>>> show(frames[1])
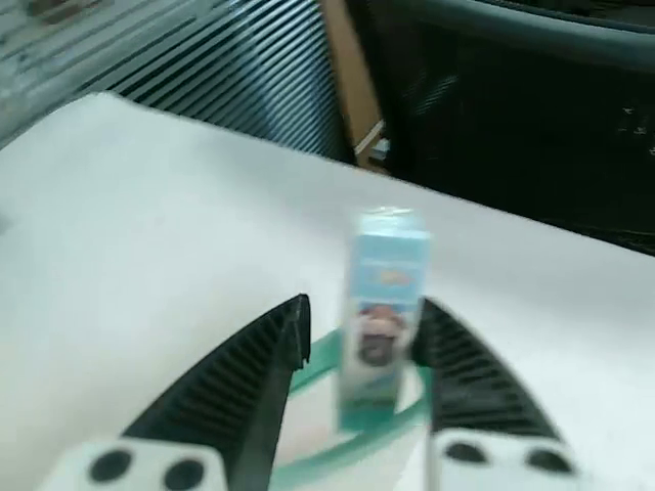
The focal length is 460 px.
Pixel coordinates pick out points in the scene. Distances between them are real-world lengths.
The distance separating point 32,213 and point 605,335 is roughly 50.6cm.
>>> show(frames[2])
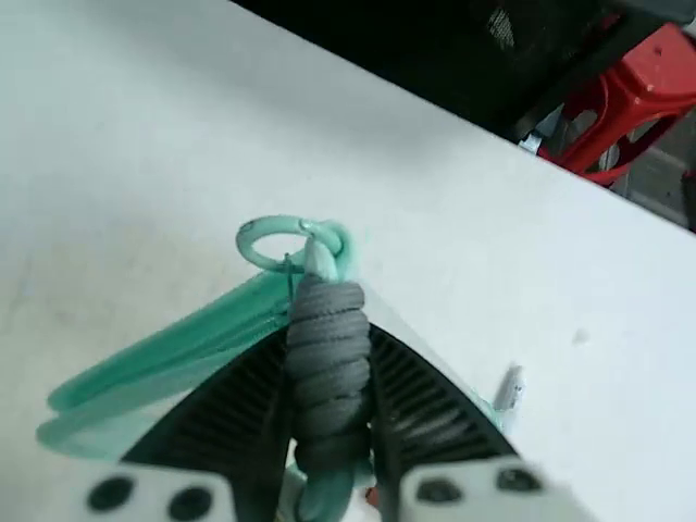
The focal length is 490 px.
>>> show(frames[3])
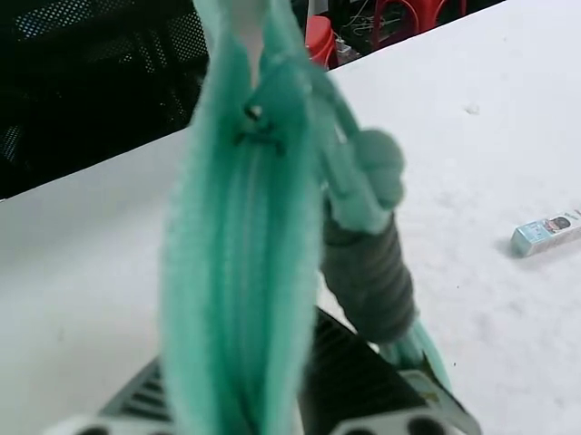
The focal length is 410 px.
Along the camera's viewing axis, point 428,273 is 28.6cm out.
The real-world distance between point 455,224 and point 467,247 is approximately 2.3cm.
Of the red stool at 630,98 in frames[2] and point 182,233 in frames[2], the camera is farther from the red stool at 630,98 in frames[2].
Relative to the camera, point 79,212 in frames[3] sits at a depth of 36.6cm.
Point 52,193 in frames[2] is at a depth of 35.5cm.
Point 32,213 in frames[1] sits 43.8cm from the camera.
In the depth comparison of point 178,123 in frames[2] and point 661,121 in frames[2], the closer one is point 178,123 in frames[2].
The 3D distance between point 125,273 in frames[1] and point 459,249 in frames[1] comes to 28.1cm.
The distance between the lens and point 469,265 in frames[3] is 28.6cm.
